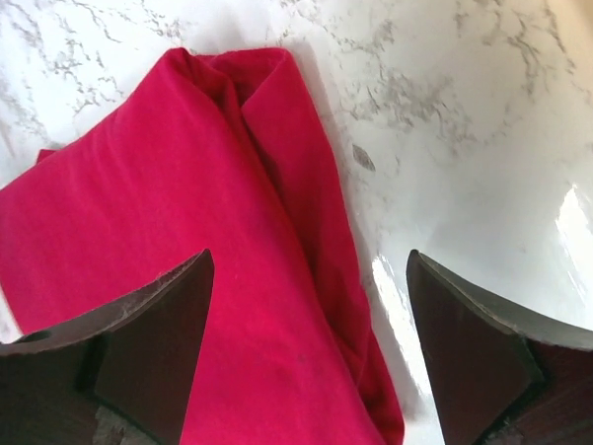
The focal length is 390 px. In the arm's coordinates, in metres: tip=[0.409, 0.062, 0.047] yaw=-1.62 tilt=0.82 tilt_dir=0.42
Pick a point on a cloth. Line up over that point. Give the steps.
Cloth: at (213, 159)
Where the gripper would land: (330, 250)
Gap right in the image ≈ -0.046 m
Gap up in the image ≈ 0.039 m
Image right, in the arm's axes = (cos(yaw), sin(yaw)) = (cos(-1.62), sin(-1.62)) = (-0.049, -0.999)
Image up, in the arm's axes = (-sin(yaw), cos(yaw)) = (0.999, -0.049)
Move = gap right * image right + gap up * image up = -0.046 * (-0.049, -0.999) + 0.039 * (0.999, -0.049) = (0.041, 0.044) m
Goal = tip + move = (0.409, 0.062) + (0.041, 0.044) = (0.450, 0.106) m
Distance to move = sqrt(0.041^2 + 0.044^2) = 0.060 m
Lined up before the move (within 0.02 m)? 0.060 >= 0.02, so no
